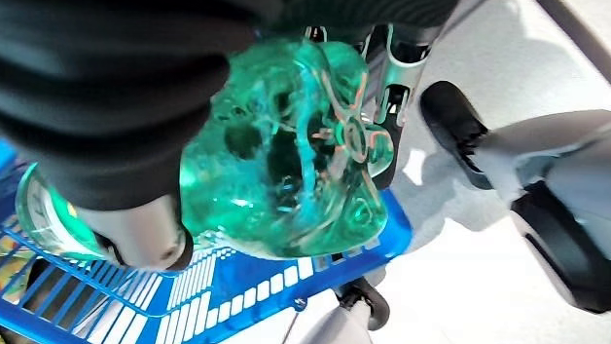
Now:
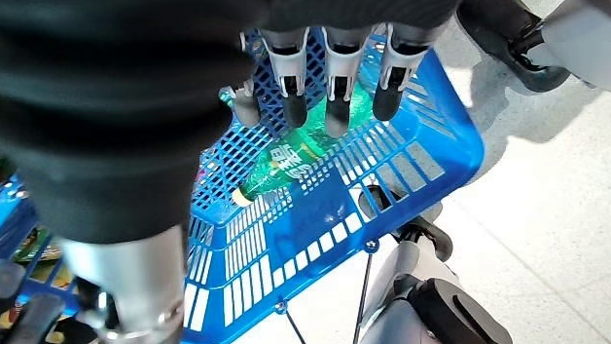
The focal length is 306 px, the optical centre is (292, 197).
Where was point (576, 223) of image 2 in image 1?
[501, 314]
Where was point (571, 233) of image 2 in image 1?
[496, 322]
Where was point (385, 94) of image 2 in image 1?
moved
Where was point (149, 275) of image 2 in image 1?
moved
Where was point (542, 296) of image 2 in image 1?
out of view
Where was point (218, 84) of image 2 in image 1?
on the gripper
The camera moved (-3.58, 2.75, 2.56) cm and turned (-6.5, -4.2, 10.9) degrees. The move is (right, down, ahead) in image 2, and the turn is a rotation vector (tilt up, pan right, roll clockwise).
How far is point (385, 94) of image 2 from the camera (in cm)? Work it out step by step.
Match in image 1: it moved, so can't triangulate
Estimated depth ≈ 16.2 cm
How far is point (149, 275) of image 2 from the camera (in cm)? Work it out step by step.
Match in image 1: it moved, so can't triangulate
Estimated depth ≈ 9.6 cm
